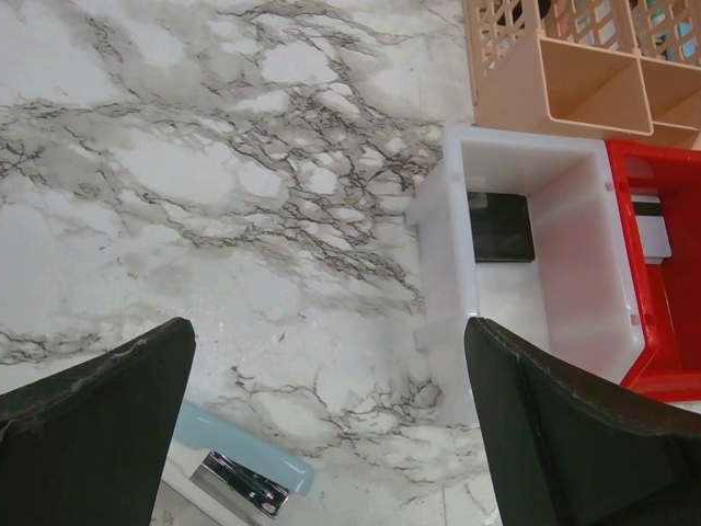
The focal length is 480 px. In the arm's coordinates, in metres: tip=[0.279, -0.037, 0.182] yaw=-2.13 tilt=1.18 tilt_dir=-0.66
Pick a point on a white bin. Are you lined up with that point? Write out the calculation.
White bin: pixel (560, 298)
Spot straight below the gripper: (276, 373)
Gap right in the picture ~ 0.202 m
Gap up in the picture ~ 0.056 m
Picture right, in the arm's axes = (cos(yaw), sin(yaw)) = (cos(-2.13), sin(-2.13)) = (-0.531, -0.848)
Picture up, in the arm's axes = (-sin(yaw), cos(yaw)) = (0.848, -0.531)
Move = gap right * picture right + gap up * picture up = 0.202 * (-0.531, -0.848) + 0.056 * (0.848, -0.531) = (-0.060, -0.201) m
Target = tip + move = (0.279, -0.037) + (-0.060, -0.201) = (0.219, -0.238) m
Distance to move = sqrt((-0.060)**2 + (-0.201)**2) = 0.210 m
Lined up (within 0.02 m)? 0.210 >= 0.02, so no
